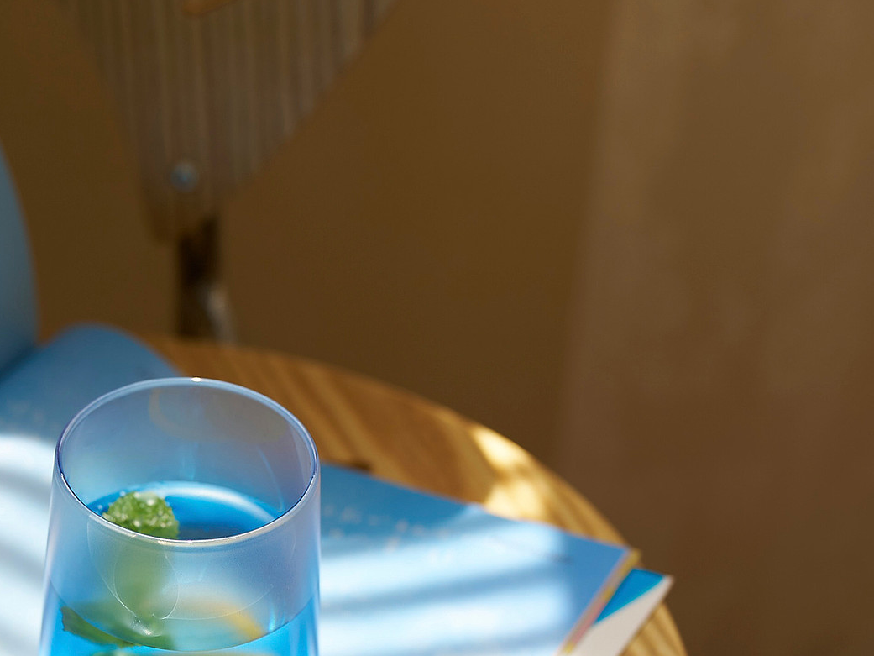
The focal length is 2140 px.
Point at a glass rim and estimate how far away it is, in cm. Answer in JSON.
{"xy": [183, 385], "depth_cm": 59.8}
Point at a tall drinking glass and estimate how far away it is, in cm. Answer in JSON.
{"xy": [180, 611], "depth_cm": 53.9}
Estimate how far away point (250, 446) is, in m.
0.59
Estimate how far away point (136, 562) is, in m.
0.54
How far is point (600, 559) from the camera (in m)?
0.68
